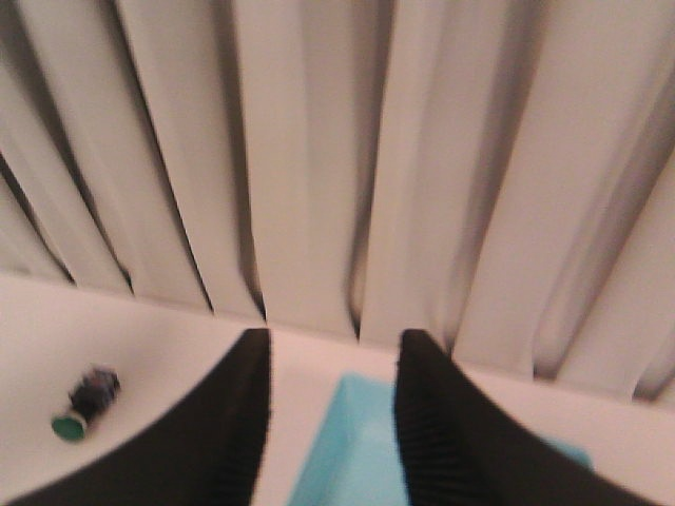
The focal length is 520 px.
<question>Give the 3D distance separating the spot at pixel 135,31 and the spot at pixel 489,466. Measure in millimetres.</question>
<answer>452 millimetres.</answer>
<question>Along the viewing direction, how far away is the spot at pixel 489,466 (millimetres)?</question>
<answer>66 millimetres.</answer>
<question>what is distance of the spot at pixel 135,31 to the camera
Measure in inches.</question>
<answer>16.9 inches.</answer>
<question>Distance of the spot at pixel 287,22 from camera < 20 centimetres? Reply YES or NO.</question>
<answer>NO.</answer>
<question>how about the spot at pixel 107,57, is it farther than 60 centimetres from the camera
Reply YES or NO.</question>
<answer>NO.</answer>
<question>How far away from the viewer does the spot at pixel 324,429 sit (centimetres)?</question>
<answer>48.5 centimetres.</answer>
